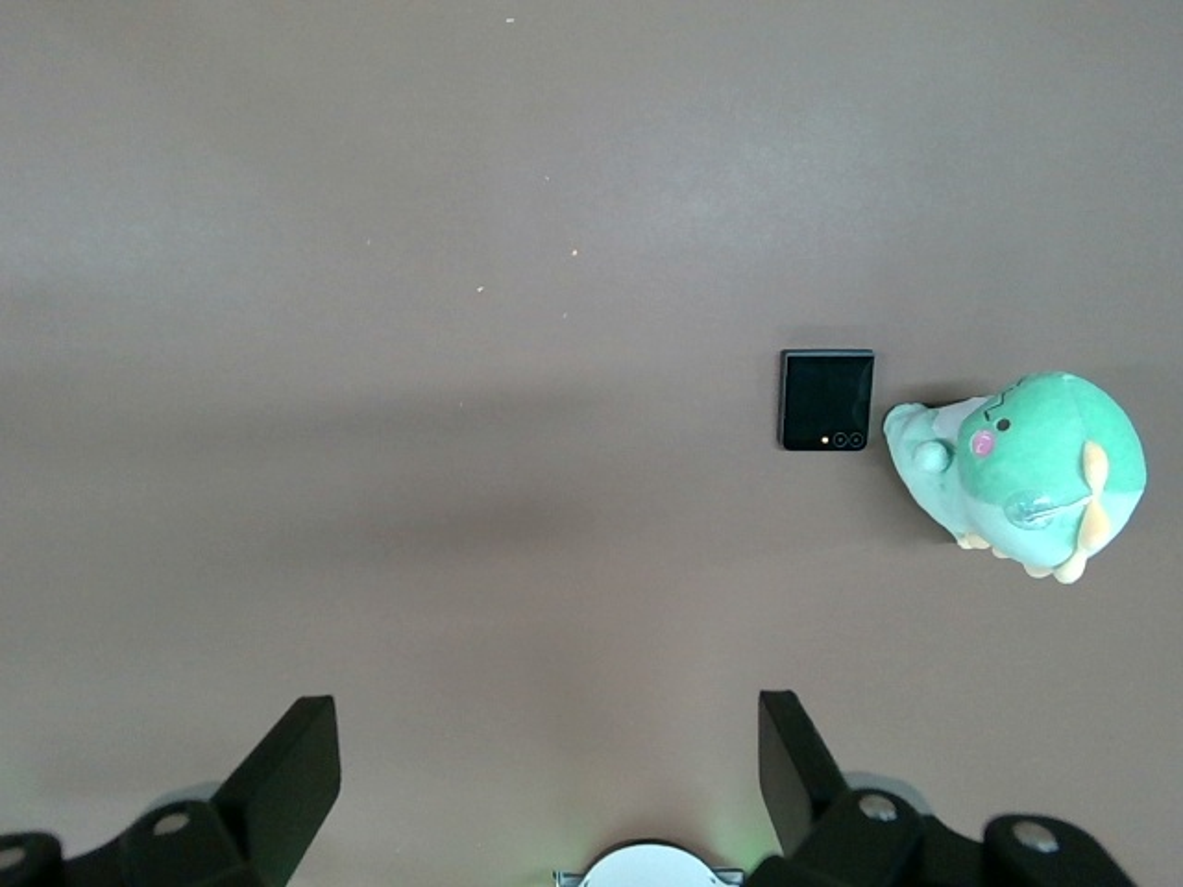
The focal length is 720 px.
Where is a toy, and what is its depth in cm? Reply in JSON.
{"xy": [1028, 472], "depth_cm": 42.9}
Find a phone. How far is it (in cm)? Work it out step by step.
Pixel: (823, 379)
Endpoints: (826, 350), (826, 449)
Apparent size = 449 − 350 = 99 px
Physical size ≈ 8.3 cm
Distance from the camera = focal length × physical size ÷ apparent size = 720 × 8.3 ÷ 99 = 60.4 cm
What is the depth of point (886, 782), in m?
0.672
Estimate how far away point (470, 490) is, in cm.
62.7
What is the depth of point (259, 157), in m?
0.572
